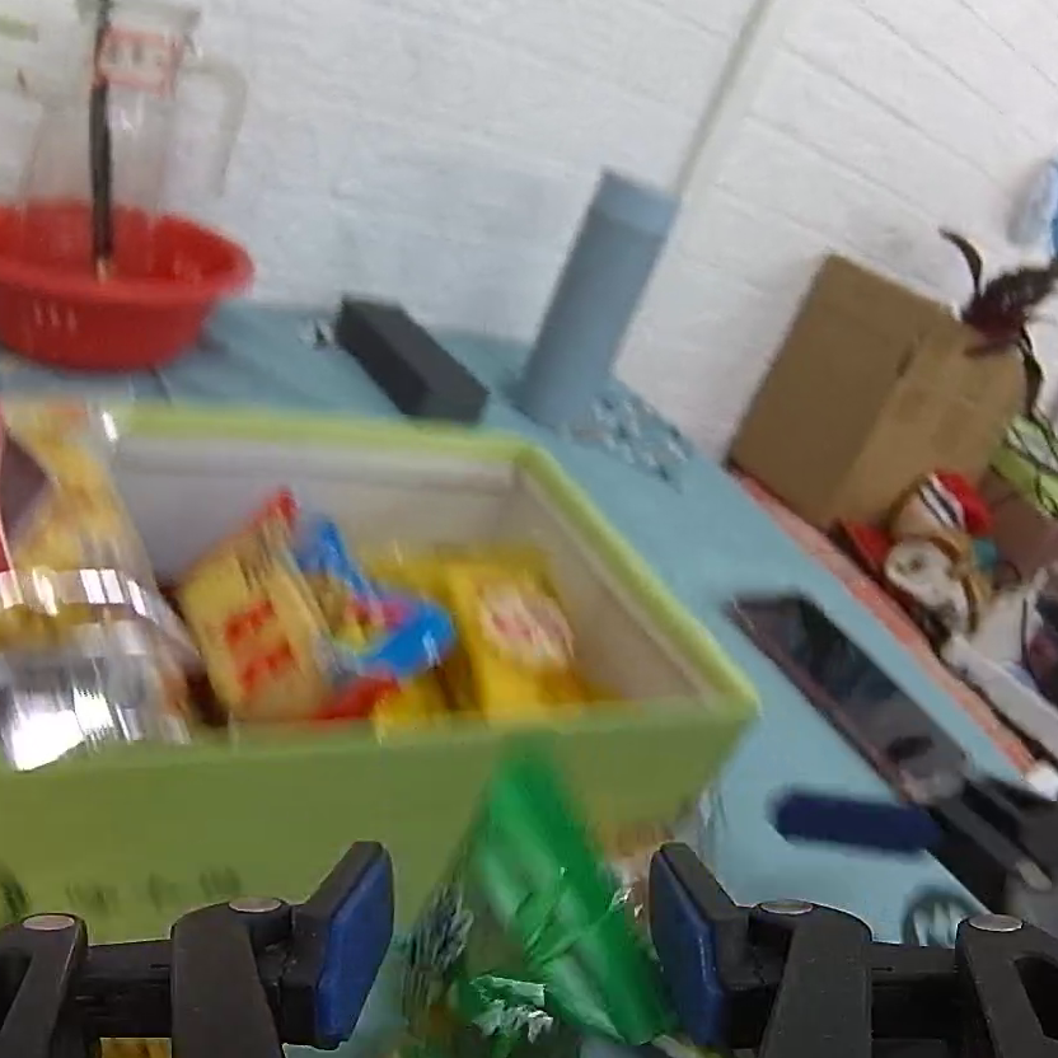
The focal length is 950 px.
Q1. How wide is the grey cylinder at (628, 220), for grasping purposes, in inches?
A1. Side to side, the width of the grey cylinder at (628, 220) is about 2.2 in.

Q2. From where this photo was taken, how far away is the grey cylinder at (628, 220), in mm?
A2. The grey cylinder at (628, 220) has a depth from the camera of 583 mm.

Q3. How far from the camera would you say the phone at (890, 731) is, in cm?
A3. The camera is separated from the phone at (890, 731) by 48.0 cm.

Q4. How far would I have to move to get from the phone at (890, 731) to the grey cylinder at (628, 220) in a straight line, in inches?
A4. A straight line from the phone at (890, 731) to the grey cylinder at (628, 220) would be 14.4 in long.

